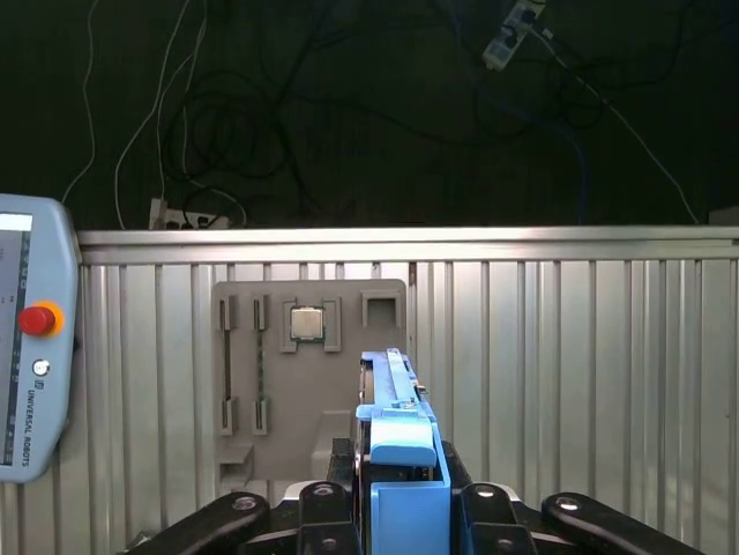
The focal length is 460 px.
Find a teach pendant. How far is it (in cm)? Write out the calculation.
Position in the image: (29, 348)
Edges: (39, 198), (39, 475)
Span in the image = 475 - 198 = 277 px
True span: about 28.8 cm
Depth = focal length * true span / span in the image = 460 * 28.8 / 277 = 47.8 cm
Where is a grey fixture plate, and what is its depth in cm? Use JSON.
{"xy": [303, 399], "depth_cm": 49.5}
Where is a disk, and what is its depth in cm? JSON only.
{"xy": [395, 444], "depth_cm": 12.4}
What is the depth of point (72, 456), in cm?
50.4
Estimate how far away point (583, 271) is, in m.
0.507
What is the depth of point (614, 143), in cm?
134.8
